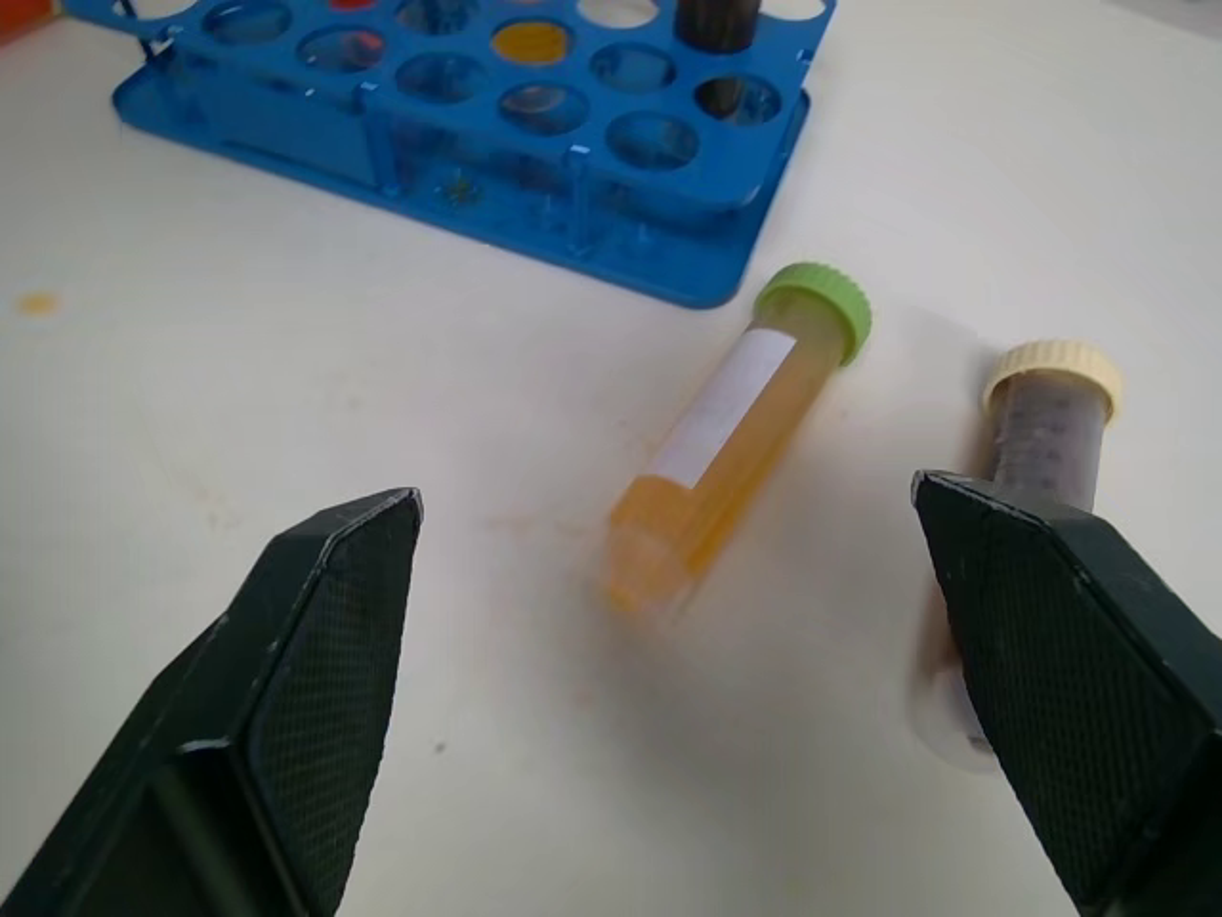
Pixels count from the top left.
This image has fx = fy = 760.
Can you tell how far the green cap is from the camera? Measure in m. Reply in plain English.
=> The depth is 0.221 metres.
Estimate, in the real 3D scene, the distance from the yellow test tube at (676, 514) to the green cap at (821, 281). Measure in m. Reply in plain English.
=> Roughly 0.088 metres in a straight line.
Looking at the picture, what's the actual width of the yellow test tube at (676, 514)? Measure in m. Reply in plain English.
=> I'd put it at 0.027 metres.
camera to the yellow test tube at (676, 514) distance pls
Measure in m. Reply in plain English.
=> The camera is 0.185 metres from the yellow test tube at (676, 514).
How long do you think the yellow test tube at (676, 514) is? Measure in m. Reply in plain English.
=> Estimated 0.116 metres.
